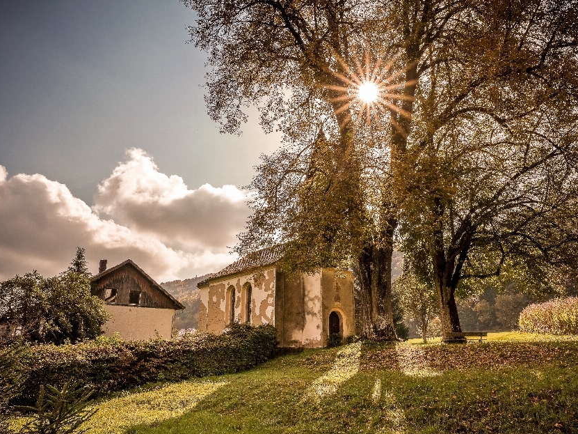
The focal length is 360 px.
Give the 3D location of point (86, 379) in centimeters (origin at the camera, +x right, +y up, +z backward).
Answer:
(-842, -677, -1521)

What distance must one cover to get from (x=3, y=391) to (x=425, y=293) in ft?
83.1

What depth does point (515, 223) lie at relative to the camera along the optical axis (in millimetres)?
16303

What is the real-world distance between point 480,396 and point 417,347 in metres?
6.61

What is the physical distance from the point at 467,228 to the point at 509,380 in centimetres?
915

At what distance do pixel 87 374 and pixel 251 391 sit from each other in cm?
759

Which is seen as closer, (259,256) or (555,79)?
(555,79)

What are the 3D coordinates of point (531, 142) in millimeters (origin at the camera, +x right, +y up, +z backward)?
(10678, 3276, -15229)

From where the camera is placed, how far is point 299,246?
15.4m

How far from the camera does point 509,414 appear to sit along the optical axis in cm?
729

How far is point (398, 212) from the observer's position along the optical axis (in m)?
15.1

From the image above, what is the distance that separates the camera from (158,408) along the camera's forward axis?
12.1m

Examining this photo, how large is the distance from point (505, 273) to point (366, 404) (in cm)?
1254

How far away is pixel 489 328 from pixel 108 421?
62.0 m

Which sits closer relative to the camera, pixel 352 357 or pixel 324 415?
pixel 324 415

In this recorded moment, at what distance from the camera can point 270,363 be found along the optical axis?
21.0 m

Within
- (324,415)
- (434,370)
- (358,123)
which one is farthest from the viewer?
(358,123)

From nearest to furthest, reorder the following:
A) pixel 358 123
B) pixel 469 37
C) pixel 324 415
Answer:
pixel 324 415, pixel 469 37, pixel 358 123

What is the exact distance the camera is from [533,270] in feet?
54.2

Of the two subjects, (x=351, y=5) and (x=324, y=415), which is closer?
(x=324, y=415)

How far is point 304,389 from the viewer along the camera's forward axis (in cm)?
1193

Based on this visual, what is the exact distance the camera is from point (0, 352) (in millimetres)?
5343

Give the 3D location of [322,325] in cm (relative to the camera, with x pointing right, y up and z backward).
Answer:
(224, -722, -2354)
